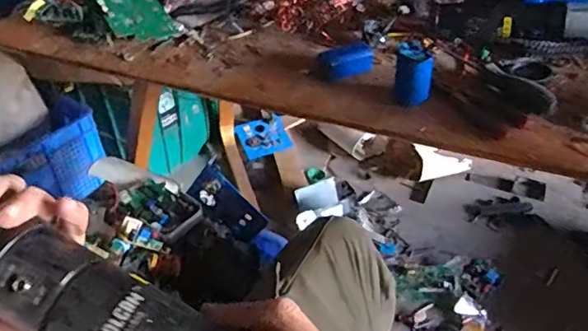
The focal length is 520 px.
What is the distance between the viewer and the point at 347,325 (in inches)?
24.70

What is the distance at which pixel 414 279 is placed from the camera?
1343 millimetres

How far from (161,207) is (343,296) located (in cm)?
40.3

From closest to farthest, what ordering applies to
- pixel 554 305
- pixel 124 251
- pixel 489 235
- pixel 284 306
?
pixel 284 306 → pixel 124 251 → pixel 554 305 → pixel 489 235

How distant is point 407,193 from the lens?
1648mm

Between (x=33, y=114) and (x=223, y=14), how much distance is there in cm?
78.4

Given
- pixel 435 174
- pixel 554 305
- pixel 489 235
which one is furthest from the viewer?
pixel 435 174

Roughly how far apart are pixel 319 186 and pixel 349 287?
33.32 inches

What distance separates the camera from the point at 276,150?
70.67 inches

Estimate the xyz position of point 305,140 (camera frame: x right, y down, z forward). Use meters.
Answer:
(0.039, -0.087, 1.818)

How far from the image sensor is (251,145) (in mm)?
1790

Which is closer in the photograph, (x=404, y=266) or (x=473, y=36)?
(x=473, y=36)

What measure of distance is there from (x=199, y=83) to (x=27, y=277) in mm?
525

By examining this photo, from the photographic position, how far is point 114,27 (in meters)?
0.811

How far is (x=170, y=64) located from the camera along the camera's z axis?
0.779m

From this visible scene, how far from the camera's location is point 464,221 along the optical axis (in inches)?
60.60

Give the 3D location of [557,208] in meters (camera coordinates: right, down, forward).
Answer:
(0.782, 0.128, 1.560)

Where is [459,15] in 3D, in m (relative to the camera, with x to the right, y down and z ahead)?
(0.252, -0.230, 0.802)

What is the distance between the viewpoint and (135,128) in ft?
3.715

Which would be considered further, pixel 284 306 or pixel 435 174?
pixel 435 174

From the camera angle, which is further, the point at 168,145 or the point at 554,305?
the point at 168,145

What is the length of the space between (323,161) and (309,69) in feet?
3.476

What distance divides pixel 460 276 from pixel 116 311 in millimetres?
1231
